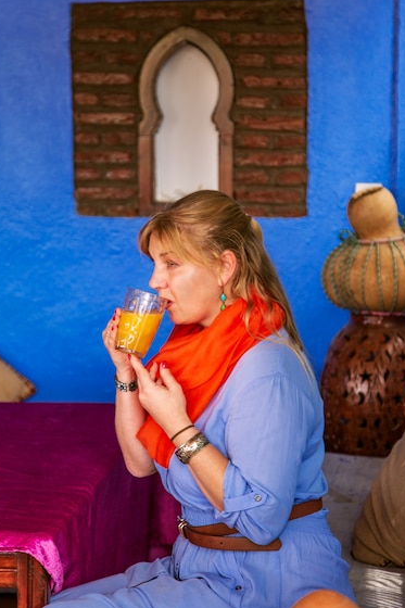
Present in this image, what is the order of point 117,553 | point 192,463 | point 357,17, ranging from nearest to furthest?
point 192,463 < point 117,553 < point 357,17

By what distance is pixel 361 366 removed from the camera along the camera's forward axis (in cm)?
376

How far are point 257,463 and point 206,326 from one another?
40 cm

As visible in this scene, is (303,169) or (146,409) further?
(303,169)

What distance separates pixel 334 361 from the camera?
12.7ft

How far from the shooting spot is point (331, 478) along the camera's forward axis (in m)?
3.06

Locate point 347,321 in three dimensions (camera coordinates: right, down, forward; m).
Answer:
(0.66, 0.08, 4.21)

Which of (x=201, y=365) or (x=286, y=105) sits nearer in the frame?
(x=201, y=365)

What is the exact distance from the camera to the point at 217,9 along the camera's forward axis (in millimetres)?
4316

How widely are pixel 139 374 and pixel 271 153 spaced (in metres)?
2.73

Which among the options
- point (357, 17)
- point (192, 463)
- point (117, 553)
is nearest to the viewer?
point (192, 463)

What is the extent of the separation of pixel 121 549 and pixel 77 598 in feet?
2.03

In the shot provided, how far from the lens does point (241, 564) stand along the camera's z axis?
178 cm

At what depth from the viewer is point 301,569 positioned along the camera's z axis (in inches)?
69.5

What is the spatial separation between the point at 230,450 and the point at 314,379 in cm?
26

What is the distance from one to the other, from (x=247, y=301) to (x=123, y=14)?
113 inches

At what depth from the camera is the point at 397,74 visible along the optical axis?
424cm

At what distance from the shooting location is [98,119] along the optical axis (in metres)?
4.49

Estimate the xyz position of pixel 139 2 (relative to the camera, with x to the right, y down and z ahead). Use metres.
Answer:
(-0.30, -1.44, 4.39)

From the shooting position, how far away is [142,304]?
1.97 m

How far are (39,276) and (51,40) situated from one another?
3.79ft

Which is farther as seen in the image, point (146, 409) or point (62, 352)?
point (62, 352)

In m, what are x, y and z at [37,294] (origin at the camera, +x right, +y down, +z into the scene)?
(-0.83, -0.05, 4.63)
